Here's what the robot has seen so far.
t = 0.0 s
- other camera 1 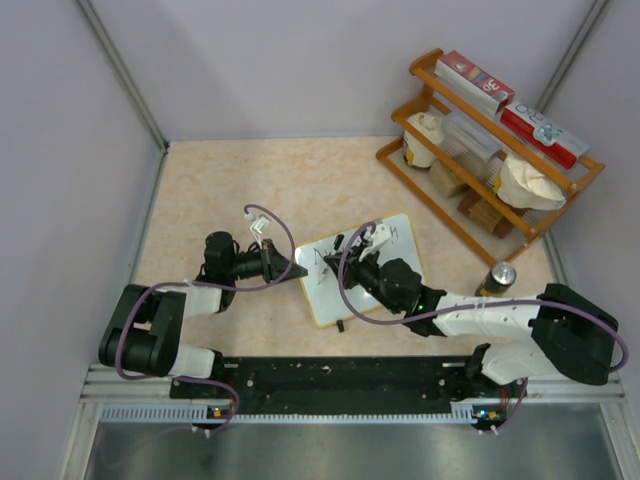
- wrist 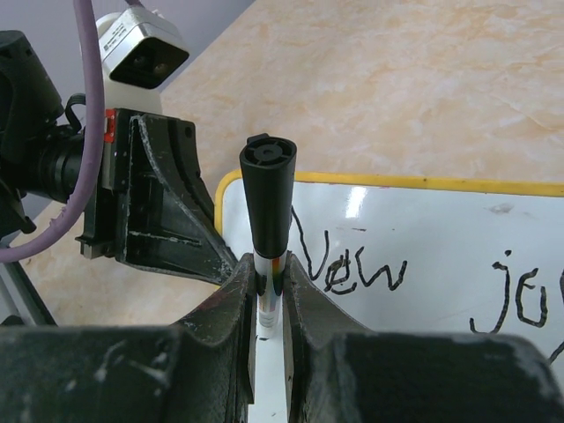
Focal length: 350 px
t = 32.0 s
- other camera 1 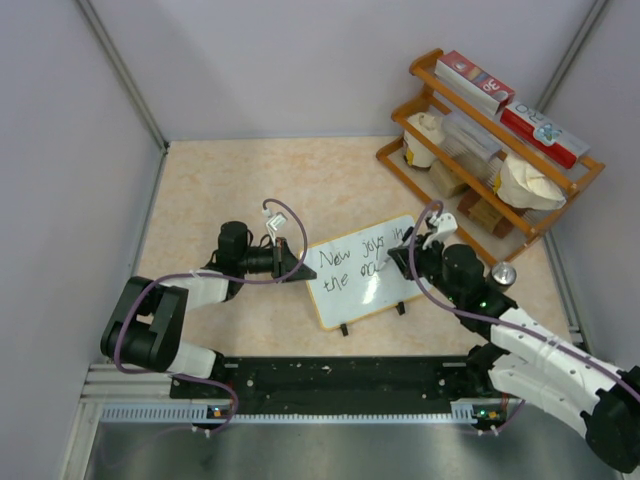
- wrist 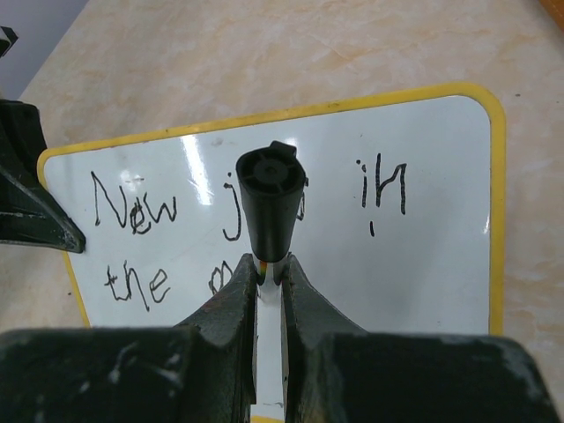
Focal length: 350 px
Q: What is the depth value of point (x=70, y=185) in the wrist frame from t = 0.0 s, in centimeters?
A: About 24 centimeters.
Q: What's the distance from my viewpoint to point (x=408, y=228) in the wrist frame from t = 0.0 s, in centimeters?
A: Approximately 17 centimeters.
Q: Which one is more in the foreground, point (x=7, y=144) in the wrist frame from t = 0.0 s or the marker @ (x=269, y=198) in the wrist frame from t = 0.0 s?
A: The marker @ (x=269, y=198) in the wrist frame from t = 0.0 s.
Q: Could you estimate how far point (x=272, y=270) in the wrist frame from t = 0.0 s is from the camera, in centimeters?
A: I'd estimate 12 centimeters.
